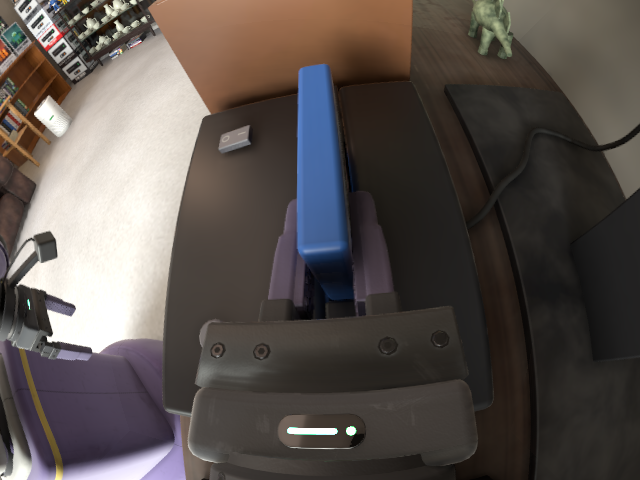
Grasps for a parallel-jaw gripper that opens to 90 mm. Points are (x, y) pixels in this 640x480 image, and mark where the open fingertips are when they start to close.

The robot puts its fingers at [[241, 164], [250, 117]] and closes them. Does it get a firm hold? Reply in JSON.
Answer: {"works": true}

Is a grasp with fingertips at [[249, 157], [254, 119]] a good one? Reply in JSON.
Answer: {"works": true}

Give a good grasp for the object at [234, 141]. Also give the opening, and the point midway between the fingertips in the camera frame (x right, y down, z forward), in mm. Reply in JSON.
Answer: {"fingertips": [[203, 146], [276, 132]], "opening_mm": 62, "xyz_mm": [-62, -76, 198]}

